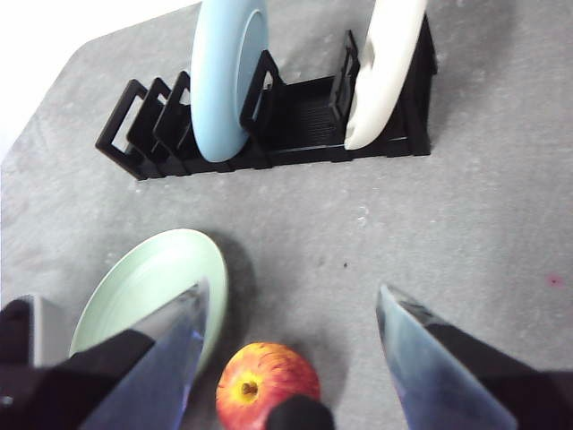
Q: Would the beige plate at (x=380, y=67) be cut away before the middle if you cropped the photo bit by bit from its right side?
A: yes
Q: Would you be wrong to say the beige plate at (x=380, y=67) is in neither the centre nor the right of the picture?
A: yes
